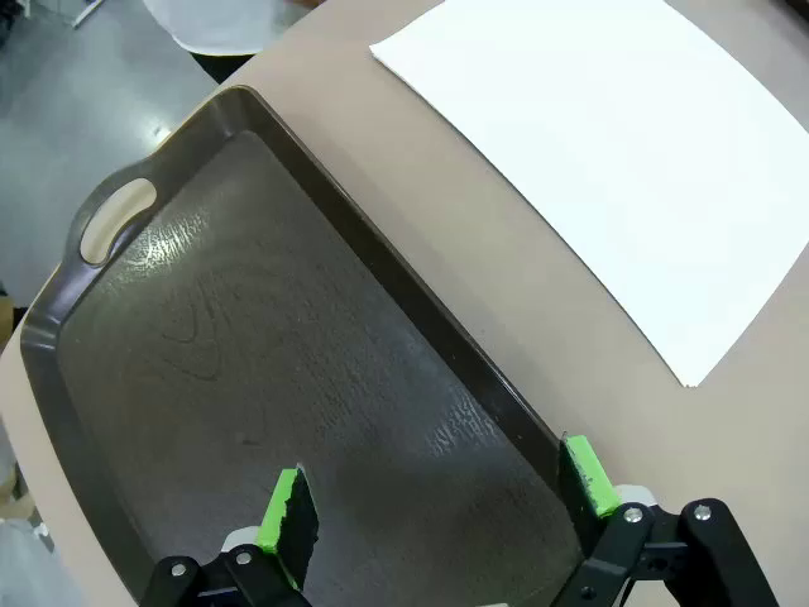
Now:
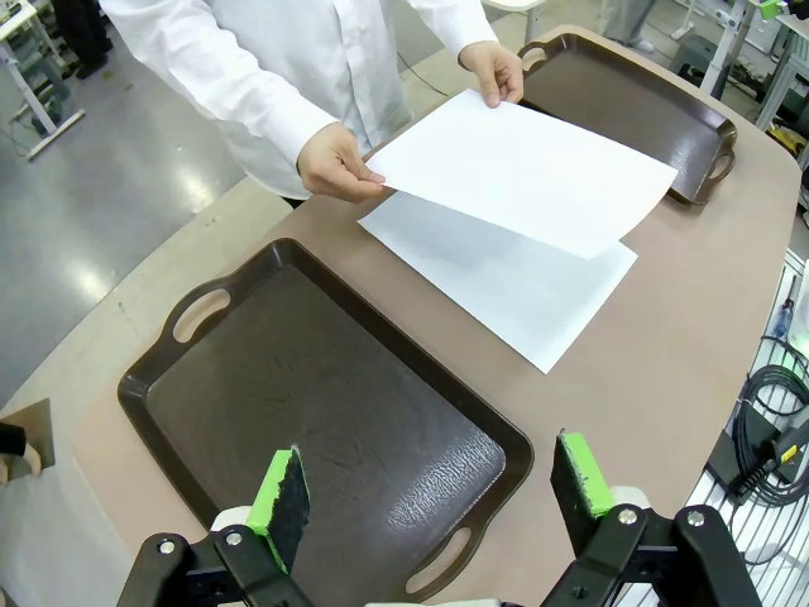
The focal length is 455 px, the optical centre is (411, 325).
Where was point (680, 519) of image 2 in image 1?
on the gripper
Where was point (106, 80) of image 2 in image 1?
out of view
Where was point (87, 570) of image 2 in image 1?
hidden
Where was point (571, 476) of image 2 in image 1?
on the gripper
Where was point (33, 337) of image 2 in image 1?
[68, 205]
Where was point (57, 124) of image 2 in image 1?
out of view
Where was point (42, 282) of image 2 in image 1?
[79, 147]
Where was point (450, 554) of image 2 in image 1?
out of view
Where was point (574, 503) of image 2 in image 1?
on the gripper
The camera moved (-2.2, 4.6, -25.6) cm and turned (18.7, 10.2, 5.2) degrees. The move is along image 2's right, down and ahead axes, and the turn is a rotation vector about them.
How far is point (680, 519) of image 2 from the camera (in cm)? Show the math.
Same point in image 1: it moves with the camera, so can't triangulate
Estimated depth ≈ 8.8 cm
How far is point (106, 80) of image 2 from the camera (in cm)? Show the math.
Same point in image 1: out of view, so can't triangulate
Estimated depth ≈ 236.5 cm
